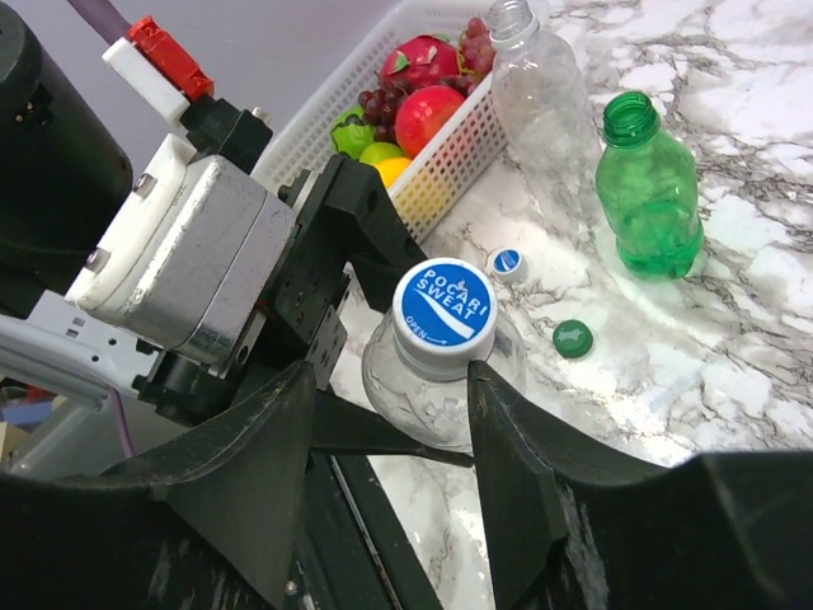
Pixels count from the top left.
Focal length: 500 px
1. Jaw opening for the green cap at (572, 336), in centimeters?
~3.0 centimeters
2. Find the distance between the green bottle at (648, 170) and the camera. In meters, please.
~0.304 meters
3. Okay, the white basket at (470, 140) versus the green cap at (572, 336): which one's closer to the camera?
The green cap
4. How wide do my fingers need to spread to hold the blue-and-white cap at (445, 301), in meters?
~0.028 meters
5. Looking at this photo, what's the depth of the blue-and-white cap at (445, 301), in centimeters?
~13.7 centimeters
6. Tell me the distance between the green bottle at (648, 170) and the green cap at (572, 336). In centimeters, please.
~14.2 centimeters
